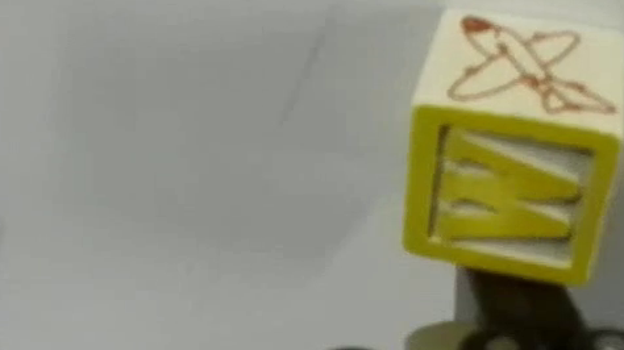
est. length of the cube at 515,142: 44 millimetres
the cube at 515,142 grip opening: 31 millimetres
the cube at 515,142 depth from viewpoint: 145 millimetres
